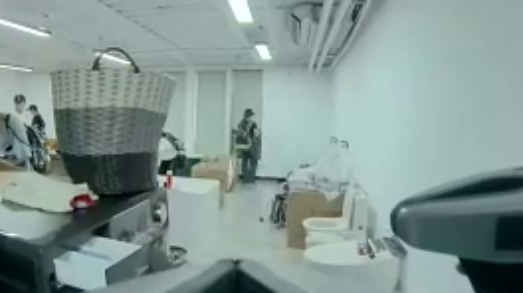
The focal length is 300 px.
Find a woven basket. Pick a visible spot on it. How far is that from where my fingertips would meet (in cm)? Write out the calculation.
Where the fingertips would meet: pixel (248, 249), depth ≈ 11.0 cm
Woven basket: pixel (111, 123), depth ≈ 89.8 cm
Ahead = object depth - fingertip depth = 89.8 - 11.0 = 78.8 cm
Right of the fingertips ≈ -37.3 cm
Down from the fingertips ≈ -1.8 cm
Distance = √(ahead² + right² + down²) = √(78.8² + (-37.3)² + (-1.8)²) = 87.2 cm
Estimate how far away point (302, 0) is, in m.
3.530
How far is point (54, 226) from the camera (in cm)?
60.1
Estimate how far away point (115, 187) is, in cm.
91.6
